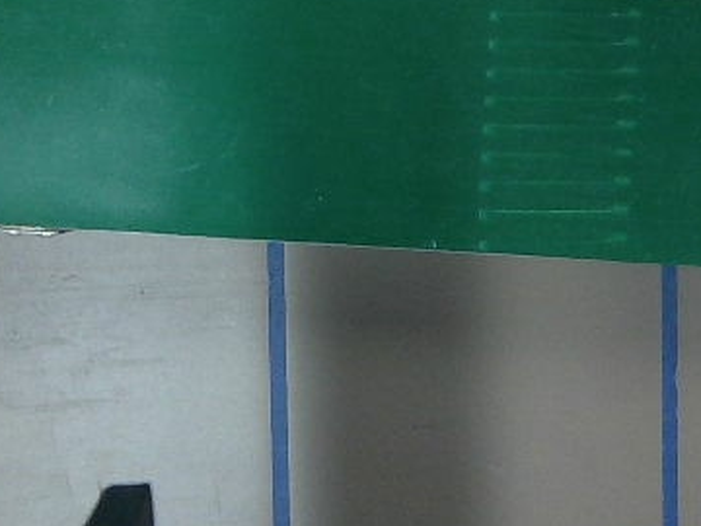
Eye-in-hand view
If the end effector should aim straight at the green belt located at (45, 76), what in-plane move is needed? Answer: left 16.8 cm / up 7.6 cm
